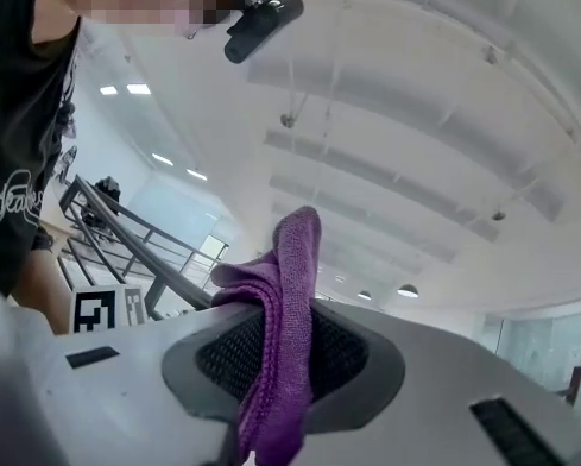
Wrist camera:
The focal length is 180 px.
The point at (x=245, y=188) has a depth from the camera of 14.8 ft.
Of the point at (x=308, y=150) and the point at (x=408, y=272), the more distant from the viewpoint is the point at (x=408, y=272).
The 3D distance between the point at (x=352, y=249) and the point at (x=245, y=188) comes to 14.2 ft.
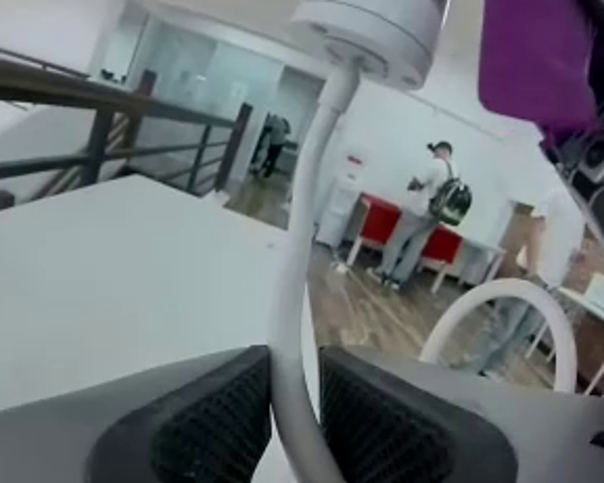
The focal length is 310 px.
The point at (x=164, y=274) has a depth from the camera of 1.8 ft.
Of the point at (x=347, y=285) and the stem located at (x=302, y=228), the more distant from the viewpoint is the point at (x=347, y=285).
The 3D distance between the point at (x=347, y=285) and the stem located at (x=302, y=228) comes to 9.9 ft.
